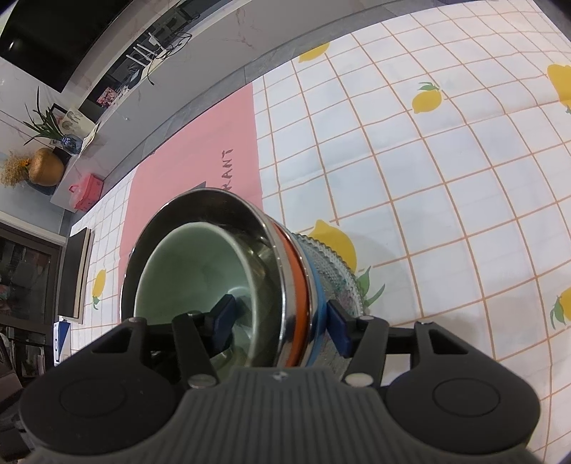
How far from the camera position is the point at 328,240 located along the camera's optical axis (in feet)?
0.75

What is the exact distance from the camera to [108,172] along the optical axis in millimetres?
1667

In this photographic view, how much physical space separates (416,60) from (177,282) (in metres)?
0.34

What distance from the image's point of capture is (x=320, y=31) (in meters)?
1.00

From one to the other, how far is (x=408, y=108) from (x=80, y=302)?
0.66 meters

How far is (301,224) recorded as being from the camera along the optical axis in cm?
24.6

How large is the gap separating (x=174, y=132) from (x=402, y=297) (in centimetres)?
144.8

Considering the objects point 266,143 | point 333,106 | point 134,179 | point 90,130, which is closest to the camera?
point 333,106

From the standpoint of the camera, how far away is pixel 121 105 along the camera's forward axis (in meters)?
1.21

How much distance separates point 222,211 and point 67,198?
2504 millimetres

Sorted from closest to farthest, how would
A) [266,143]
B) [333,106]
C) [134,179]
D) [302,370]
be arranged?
[302,370] → [333,106] → [266,143] → [134,179]

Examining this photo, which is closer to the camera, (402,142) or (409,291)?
(409,291)

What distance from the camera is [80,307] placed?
0.45m

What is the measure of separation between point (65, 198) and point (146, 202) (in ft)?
7.20

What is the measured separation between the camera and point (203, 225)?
124 mm

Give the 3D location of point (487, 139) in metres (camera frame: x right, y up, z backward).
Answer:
(0.184, 0.091, -0.174)

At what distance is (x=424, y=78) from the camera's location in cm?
22.2

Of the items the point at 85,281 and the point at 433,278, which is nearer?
the point at 433,278

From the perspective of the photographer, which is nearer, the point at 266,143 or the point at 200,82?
the point at 266,143

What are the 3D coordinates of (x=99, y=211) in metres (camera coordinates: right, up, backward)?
(-0.445, 0.071, -0.539)

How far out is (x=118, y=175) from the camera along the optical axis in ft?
5.13

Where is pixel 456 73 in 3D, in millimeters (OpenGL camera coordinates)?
(192, 184, -203)

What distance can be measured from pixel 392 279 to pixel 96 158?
2016 mm
